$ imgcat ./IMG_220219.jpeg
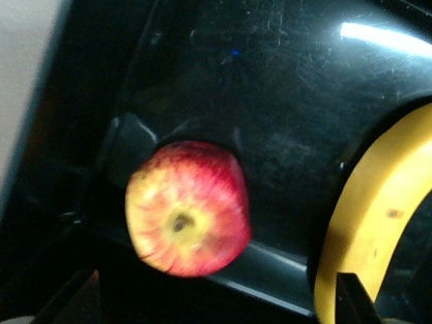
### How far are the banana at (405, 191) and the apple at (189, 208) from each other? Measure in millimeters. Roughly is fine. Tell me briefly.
About 122 mm apart.

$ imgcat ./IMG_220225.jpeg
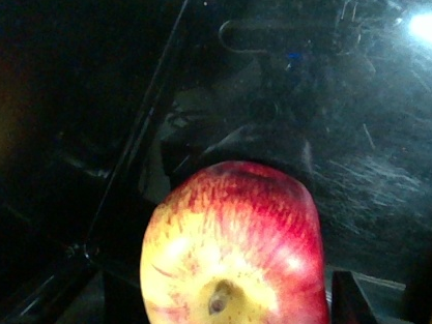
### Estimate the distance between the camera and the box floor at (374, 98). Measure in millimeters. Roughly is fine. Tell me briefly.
The camera is 162 mm from the box floor at (374, 98).

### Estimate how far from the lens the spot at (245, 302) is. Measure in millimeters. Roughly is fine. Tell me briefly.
It's about 128 mm away.

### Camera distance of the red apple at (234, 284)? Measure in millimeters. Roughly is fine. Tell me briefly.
Maybe 127 mm.

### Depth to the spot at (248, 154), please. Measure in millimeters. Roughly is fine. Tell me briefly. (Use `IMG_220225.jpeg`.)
The spot at (248, 154) sits about 179 mm away.

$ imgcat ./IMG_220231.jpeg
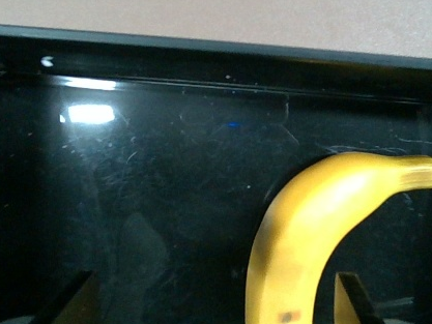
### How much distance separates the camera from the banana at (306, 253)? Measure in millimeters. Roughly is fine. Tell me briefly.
About 198 mm.

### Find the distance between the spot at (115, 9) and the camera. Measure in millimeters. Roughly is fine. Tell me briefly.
I'd estimate 228 mm.

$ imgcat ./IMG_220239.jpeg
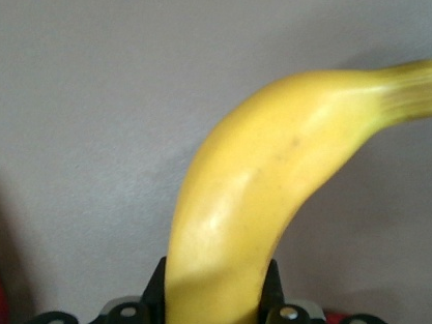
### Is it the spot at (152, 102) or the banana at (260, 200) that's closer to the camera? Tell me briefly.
The banana at (260, 200), by the look of it.

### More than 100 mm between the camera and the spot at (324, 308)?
yes

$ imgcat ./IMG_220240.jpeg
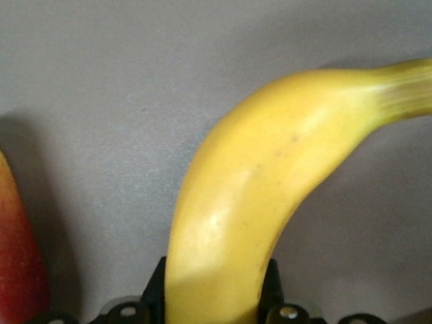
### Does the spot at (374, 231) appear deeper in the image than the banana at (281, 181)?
yes

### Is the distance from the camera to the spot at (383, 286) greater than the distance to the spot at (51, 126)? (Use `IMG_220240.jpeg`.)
no

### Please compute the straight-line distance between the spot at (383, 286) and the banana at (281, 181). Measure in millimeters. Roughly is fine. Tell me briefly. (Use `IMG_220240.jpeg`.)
Roughly 82 mm.

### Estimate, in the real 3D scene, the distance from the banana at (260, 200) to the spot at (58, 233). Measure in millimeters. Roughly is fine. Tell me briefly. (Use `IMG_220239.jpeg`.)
That's roughly 167 mm.

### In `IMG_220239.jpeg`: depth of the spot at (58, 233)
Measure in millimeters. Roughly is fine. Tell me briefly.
About 244 mm from the camera.

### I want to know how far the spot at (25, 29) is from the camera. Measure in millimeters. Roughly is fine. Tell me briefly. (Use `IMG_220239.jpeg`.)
235 mm.

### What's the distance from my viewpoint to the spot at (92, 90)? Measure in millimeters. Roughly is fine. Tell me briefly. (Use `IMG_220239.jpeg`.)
Maybe 230 mm.

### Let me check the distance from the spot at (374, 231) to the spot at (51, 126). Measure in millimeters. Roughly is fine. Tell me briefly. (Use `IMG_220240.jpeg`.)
Somewhere around 151 mm.

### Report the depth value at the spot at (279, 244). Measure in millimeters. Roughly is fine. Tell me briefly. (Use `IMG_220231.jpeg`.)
200 mm, roughly.

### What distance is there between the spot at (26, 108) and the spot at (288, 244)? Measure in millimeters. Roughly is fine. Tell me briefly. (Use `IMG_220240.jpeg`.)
~135 mm

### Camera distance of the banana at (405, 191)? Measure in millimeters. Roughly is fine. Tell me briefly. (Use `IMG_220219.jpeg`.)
Roughly 221 mm.

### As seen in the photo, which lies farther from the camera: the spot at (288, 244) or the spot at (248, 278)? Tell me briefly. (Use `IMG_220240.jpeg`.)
My answer is the spot at (288, 244).

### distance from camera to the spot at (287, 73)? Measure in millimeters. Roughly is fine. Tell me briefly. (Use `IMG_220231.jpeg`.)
About 166 mm.

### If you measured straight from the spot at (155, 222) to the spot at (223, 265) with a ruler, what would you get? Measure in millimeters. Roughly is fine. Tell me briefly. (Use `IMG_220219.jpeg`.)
It's about 43 mm.

